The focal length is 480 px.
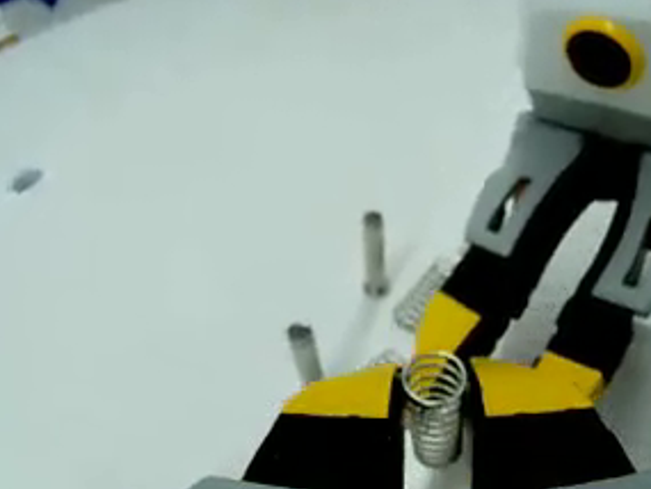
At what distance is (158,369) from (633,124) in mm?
266

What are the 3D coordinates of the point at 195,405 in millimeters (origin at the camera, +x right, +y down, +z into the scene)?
(-73, 89, 249)

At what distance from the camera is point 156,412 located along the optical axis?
24.6 cm

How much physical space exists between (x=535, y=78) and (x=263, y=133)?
0.336m

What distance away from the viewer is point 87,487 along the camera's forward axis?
0.689 ft

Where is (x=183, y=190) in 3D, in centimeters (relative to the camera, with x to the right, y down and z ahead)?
(-12.0, -4.0, 39.5)

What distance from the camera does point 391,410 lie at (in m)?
0.098

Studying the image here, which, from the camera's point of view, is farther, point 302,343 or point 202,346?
point 202,346

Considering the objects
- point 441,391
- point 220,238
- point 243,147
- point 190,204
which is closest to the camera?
point 441,391

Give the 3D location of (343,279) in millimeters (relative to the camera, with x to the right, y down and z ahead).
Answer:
(11, 23, 311)

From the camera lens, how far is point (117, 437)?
23.4cm

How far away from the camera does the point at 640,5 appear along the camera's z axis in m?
0.099

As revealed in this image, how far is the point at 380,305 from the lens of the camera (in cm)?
29.4

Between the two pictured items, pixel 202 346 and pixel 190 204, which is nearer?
pixel 202 346

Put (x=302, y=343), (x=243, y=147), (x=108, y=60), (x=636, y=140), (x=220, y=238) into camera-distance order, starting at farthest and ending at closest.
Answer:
(x=108, y=60), (x=243, y=147), (x=220, y=238), (x=302, y=343), (x=636, y=140)

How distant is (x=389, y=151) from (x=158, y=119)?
0.258 meters

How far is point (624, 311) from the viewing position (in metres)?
0.129

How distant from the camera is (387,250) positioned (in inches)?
12.89

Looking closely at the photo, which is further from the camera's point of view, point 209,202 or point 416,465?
point 209,202

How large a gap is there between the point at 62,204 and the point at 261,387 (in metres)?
0.262

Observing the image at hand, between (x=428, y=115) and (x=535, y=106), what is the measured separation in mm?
305

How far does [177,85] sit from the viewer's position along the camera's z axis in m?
0.561

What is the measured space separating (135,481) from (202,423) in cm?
5.0
